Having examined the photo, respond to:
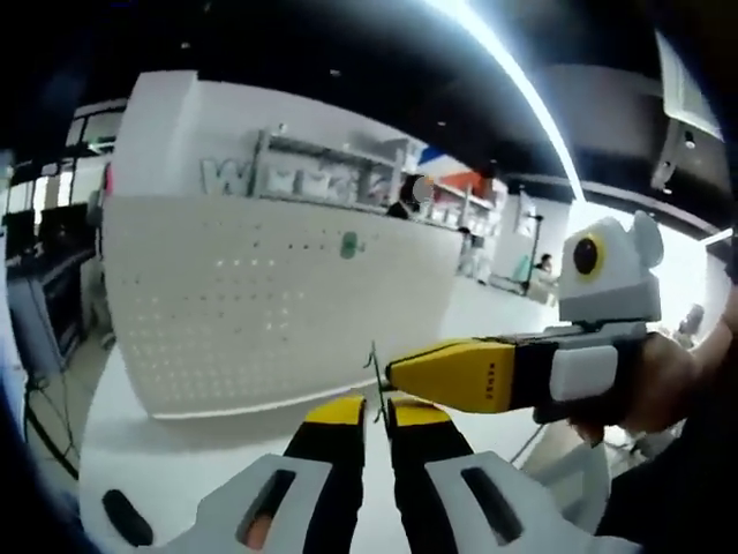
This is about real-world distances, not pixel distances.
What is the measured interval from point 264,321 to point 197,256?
5.64 inches

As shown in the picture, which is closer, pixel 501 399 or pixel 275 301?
pixel 501 399

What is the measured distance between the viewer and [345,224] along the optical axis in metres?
0.39

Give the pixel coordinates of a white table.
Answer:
[173, 463]

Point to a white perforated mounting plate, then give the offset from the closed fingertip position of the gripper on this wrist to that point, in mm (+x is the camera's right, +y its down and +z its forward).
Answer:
(265, 313), offset (-162, -3, 225)

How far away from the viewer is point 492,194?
4201 mm

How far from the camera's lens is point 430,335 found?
627mm

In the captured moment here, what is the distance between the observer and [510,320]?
112.4cm

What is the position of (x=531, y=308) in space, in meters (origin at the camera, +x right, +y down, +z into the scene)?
(1.069, 0.180, 1.408)

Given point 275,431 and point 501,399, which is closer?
point 501,399

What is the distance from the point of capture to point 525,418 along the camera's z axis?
1.405 feet

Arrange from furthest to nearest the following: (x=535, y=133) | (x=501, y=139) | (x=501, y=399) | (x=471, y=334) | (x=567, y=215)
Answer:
1. (x=567, y=215)
2. (x=501, y=139)
3. (x=535, y=133)
4. (x=471, y=334)
5. (x=501, y=399)

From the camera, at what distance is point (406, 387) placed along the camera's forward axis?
89 millimetres

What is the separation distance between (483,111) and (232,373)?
3.48m

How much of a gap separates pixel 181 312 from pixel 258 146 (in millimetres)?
2644

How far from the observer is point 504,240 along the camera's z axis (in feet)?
15.74

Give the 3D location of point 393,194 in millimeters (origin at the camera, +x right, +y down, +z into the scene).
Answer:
(234, -990, 2652)

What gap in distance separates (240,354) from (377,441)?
0.28 m

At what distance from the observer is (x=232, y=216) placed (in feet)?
0.92
